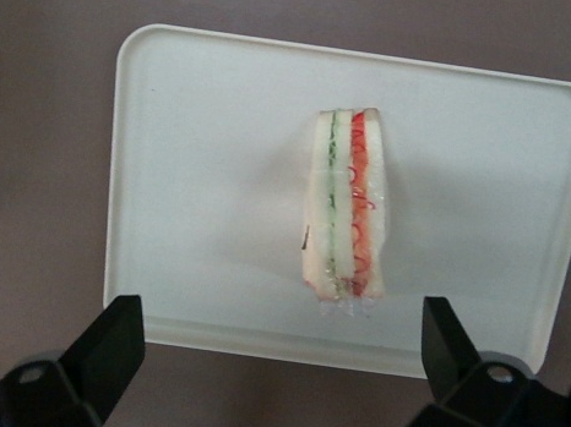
* **the sandwich at (346, 212) physical width:** 5.8 centimetres
* **real length of the sandwich at (346, 212):** 14.3 centimetres
* **front-most of the sandwich at (346, 212), the tray at (208, 169):** The sandwich
